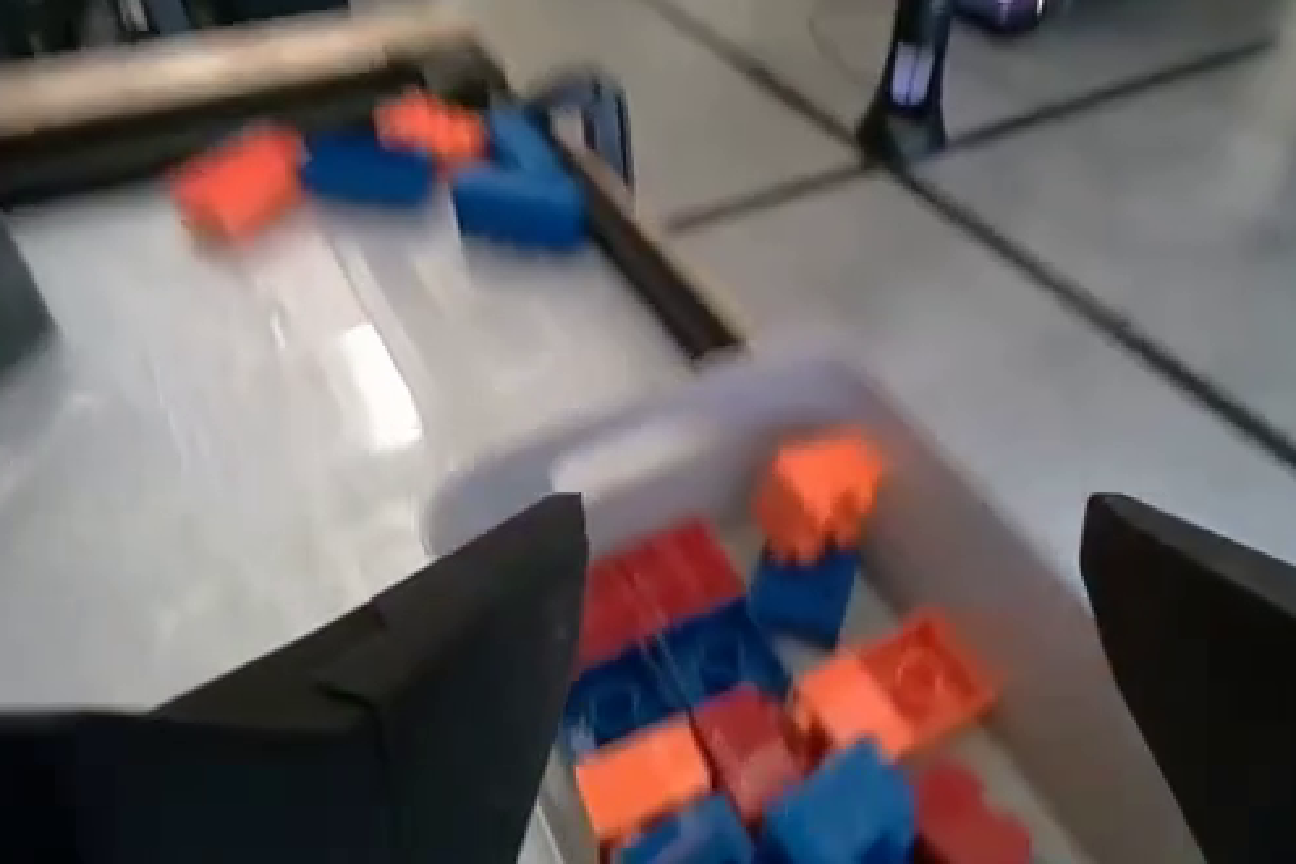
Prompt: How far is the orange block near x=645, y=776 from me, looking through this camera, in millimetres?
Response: 219 millimetres.

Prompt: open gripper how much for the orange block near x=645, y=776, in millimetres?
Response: 21 millimetres.

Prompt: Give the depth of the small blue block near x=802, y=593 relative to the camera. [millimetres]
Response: 271 millimetres.

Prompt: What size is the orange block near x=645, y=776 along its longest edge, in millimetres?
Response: 33 millimetres.

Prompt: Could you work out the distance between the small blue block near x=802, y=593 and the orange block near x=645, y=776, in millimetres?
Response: 77 millimetres.

